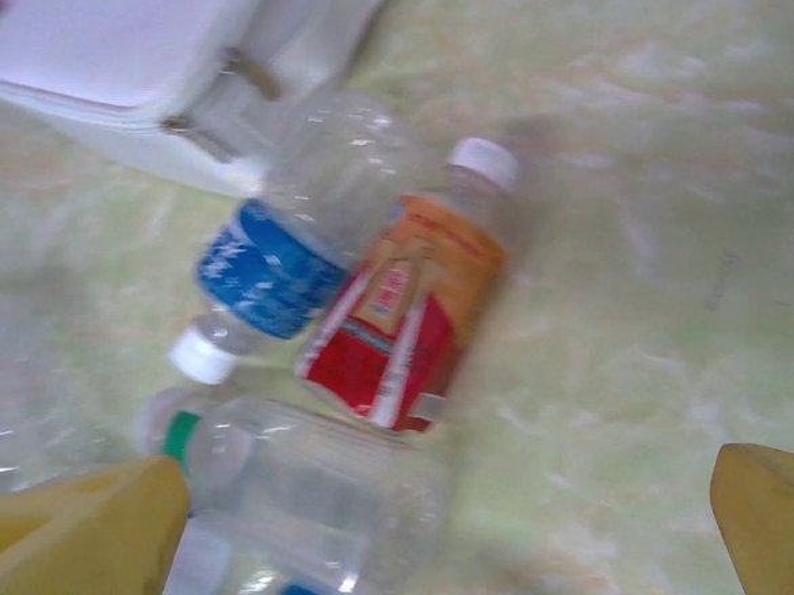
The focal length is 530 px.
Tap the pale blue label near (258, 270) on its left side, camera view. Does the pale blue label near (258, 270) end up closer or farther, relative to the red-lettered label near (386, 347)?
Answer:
closer
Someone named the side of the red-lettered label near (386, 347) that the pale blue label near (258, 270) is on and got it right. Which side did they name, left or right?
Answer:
left
